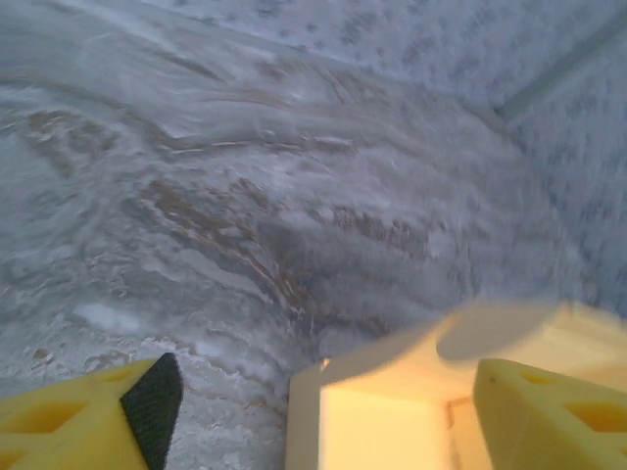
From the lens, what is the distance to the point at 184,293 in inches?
9.36

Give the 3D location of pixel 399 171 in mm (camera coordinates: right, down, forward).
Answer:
(91, -71, 430)

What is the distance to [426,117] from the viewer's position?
1.735 feet

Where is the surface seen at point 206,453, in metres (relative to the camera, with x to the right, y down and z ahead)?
(-0.060, 0.117, 0.205)

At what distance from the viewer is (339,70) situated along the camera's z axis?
457mm

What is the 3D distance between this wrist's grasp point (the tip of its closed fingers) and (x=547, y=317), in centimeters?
8.2

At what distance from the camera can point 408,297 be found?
13.66 inches

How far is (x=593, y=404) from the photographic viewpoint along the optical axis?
6.8cm

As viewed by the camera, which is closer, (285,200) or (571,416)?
(571,416)

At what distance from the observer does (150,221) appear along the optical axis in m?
0.25

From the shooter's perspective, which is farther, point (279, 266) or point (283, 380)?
point (279, 266)

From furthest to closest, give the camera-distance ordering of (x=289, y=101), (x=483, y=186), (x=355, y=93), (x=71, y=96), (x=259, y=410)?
(x=483, y=186), (x=355, y=93), (x=289, y=101), (x=71, y=96), (x=259, y=410)

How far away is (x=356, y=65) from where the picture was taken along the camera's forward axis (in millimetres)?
516

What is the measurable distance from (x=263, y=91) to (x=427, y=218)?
216 mm

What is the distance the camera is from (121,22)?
12.14 inches

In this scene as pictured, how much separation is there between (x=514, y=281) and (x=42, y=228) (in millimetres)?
468

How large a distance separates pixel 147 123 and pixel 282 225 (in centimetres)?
12.4

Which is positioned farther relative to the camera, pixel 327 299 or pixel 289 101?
pixel 289 101

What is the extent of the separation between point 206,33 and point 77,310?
0.28m

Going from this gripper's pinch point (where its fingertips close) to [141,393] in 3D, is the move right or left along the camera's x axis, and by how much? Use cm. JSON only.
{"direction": "left", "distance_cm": 3.7}

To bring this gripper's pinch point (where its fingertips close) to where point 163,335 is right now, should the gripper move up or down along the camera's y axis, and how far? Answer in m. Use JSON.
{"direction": "down", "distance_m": 0.022}

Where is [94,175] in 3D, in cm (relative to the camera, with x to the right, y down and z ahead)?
(-14.0, -3.8, 23.9)

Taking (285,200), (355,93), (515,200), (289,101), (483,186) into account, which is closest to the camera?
(285,200)

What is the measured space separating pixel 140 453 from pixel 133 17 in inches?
13.83

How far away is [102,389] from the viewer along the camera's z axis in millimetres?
73

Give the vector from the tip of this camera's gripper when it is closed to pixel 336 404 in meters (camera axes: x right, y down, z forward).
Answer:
(0.011, 0.079, 0.164)

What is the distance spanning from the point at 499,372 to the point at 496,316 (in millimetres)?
64
